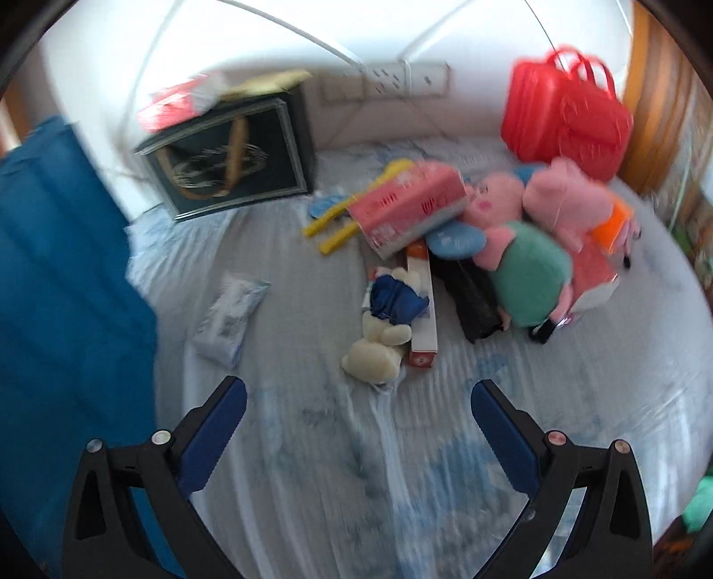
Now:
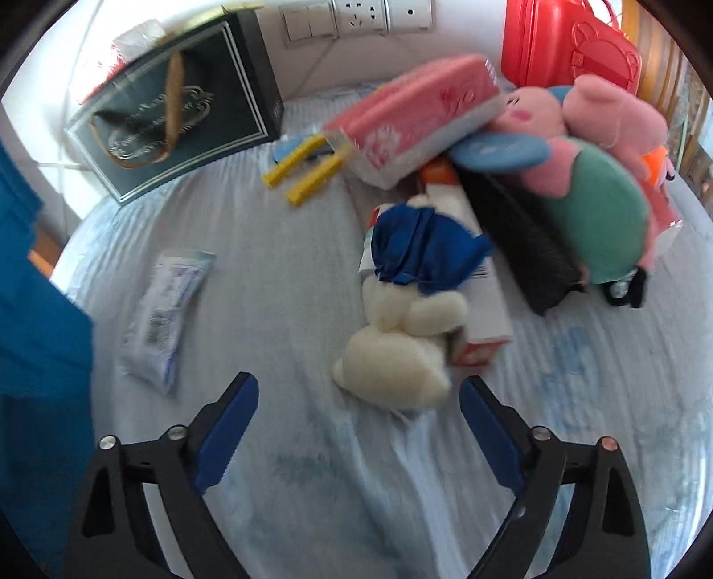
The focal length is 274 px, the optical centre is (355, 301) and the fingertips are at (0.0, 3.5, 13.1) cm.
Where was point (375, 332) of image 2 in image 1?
[366, 341]
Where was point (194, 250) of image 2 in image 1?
[254, 277]
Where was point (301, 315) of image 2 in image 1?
[325, 328]
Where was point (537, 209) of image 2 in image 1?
[480, 274]
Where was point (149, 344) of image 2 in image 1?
[222, 336]
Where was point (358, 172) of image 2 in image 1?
[368, 242]
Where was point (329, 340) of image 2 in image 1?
[341, 343]
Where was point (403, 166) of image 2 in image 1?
[395, 247]
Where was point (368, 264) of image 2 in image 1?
[367, 304]
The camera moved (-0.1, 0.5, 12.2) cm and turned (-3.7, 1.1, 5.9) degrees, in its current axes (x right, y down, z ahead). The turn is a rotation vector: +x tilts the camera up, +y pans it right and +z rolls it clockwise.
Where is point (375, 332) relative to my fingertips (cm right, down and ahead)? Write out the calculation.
Same point in image 1: (366, 341)
Lens distortion: small
Without the rotation = (366, 341) rotated by (3.7, -1.1, -5.9) degrees = (364, 322)
Shift in x = 364 − 375 = -11 px
Pixels from centre = 364 − 355 = 9 px
Depth = (focal length × move right − pixels from centre × move ahead) ÷ shift = (274 × (-0.1) − 9 × 12.2) ÷ (-11) = (-27.4 − 109.8) ÷ (-11) = -137.2 ÷ (-11) = 12.5 cm
Right of the camera = (x − centre x) × depth ÷ focal length = (375 − 355) × 12.5 ÷ 274 = 0.9 cm
Down from the camera = (y − centre y) × depth ÷ focal length = (332 − 301) × 12.5 ÷ 274 = 1.4 cm
Offset = (right, down, depth) − fingertips = (0.9, 1.4, 12.5) − (0.0, 3.5, 13.1) = (0.9, -2.1, -0.6) cm
Between the fingers? no
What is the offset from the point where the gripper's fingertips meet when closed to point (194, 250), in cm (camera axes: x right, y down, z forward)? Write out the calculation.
Same point in image 1: (254, 277)
Lens distortion: too large to triangulate
Depth by eye ≈ 19.2 cm
Right of the camera ≈ -13.0 cm
Down from the camera ≈ -4.1 cm
Offset = (right, down, depth) − fingertips = (-13.0, -4.1, 19.2) − (0.0, 3.5, 13.1) = (-13.0, -7.6, 6.1) cm
Between the fingers? no
